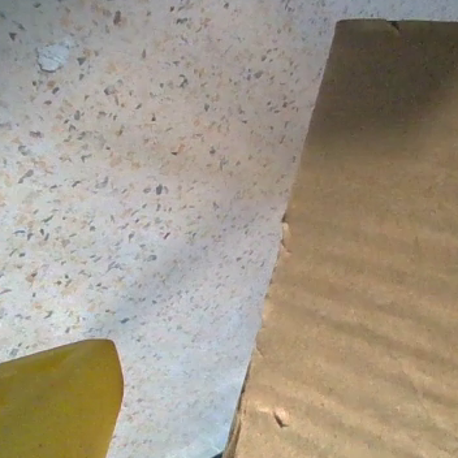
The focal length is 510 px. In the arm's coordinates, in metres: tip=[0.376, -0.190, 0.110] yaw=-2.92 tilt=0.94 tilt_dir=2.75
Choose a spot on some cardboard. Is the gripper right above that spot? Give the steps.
Cardboard: pixel (385, 336)
Where the gripper would land: (30, 110)
Gap right in the image ≈ 0.017 m
Gap up in the image ≈ -0.008 m
Image right, in the arm's axes = (cos(yaw), sin(yaw)) = (cos(-2.92), sin(-2.92)) = (-0.976, -0.220)
Image up, in the arm's axes = (-sin(yaw), cos(yaw)) = (0.220, -0.976)
Move = gap right × image right + gap up × image up = 0.017 × (-0.976, -0.220) + (-0.008) × (0.220, -0.976) = (-0.018, 0.004) m
Target = tip + move = (0.376, -0.190) + (-0.018, 0.004) = (0.358, -0.186) m
Length of the move = √((-0.018)² + 0.004²) = 0.018 m
Lined up (within 0.02 m)? 0.018 < 0.02, so yes
